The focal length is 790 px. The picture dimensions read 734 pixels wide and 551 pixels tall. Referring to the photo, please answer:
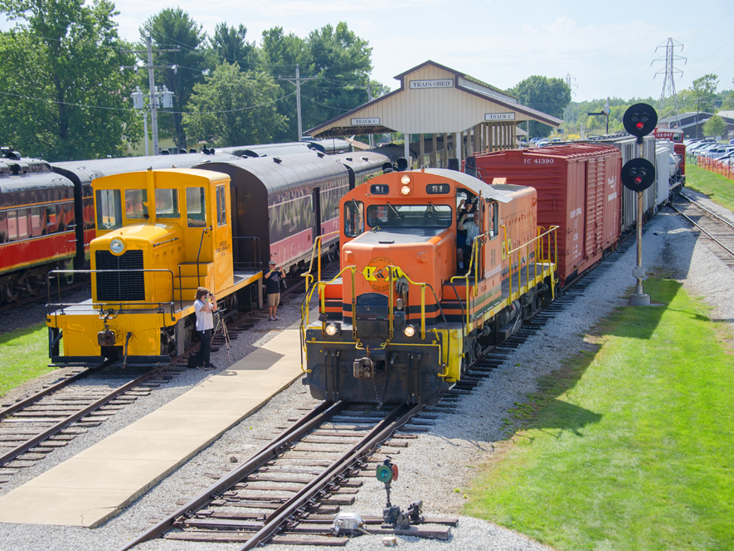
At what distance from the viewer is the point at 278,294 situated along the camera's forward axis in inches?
751

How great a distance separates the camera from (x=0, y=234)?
20087 millimetres

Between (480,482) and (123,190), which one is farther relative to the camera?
(123,190)

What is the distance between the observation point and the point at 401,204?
42.1ft

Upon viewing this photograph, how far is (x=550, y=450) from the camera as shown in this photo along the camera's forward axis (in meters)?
10.5

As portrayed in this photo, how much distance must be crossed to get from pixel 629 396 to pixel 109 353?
31.5 feet

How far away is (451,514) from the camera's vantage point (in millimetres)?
8607

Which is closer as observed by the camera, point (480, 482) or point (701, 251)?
point (480, 482)

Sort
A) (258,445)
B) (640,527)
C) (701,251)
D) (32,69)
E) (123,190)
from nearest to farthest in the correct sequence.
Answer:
(640,527) → (258,445) → (123,190) → (701,251) → (32,69)

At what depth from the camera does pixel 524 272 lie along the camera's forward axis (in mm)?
16926

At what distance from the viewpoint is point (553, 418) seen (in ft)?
39.2

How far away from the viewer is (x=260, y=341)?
17253 millimetres

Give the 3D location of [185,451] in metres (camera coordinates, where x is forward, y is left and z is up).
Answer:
(10.55, 2.42, -2.35)

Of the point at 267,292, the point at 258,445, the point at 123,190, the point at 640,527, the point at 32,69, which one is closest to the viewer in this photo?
the point at 640,527

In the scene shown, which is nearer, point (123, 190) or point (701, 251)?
point (123, 190)

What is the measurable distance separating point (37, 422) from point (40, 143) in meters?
43.1

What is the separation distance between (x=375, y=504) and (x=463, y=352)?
388 centimetres

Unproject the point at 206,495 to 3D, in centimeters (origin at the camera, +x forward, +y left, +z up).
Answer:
(904, 184, -251)

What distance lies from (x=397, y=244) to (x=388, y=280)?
0.57 m

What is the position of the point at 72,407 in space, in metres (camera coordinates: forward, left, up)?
(13.07, 4.86, -2.17)

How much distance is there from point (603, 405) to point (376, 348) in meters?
3.78

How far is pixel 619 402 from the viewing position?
12.6m

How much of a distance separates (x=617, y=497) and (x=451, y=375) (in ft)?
11.2
